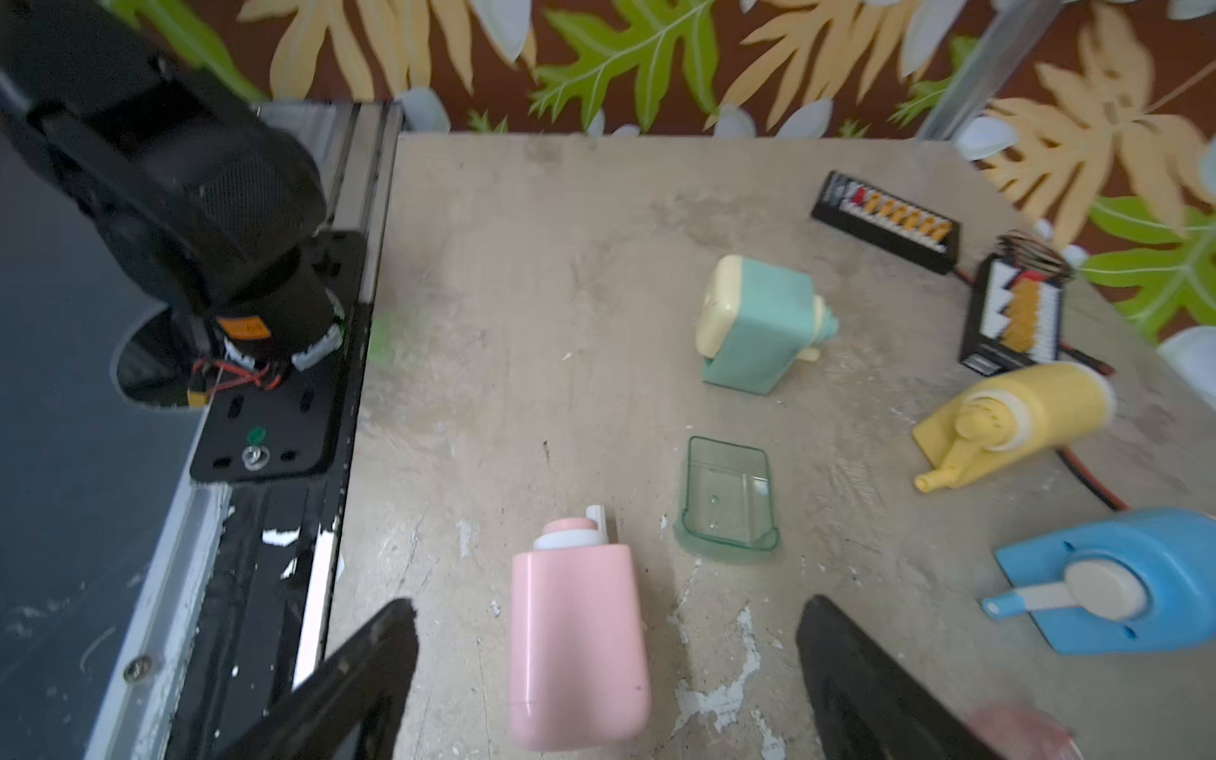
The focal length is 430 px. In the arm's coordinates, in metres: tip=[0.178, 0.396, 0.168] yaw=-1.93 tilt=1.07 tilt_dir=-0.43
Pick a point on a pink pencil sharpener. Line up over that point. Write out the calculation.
Pink pencil sharpener: pixel (576, 637)
Going straight down, the gripper lands at: (580, 652)
Gap right in the picture ≈ -0.002 m
Gap up in the picture ≈ 0.005 m
Picture right, in the arm's axes = (cos(yaw), sin(yaw)) = (cos(-1.93), sin(-1.93)) = (-0.352, -0.936)
Picture up, in the arm's axes = (-sin(yaw), cos(yaw)) = (0.936, -0.352)
Move = gap right × picture right + gap up × picture up = -0.002 × (-0.352, -0.936) + 0.005 × (0.936, -0.352) = (0.005, 0.000) m
Goal = tip + move = (0.178, 0.396) + (0.005, 0.000) = (0.183, 0.396) m
Distance to move = √(0.005² + 0.000²) = 0.005 m
Lined up already (within 0.02 m)? 0.005 < 0.02, so yes
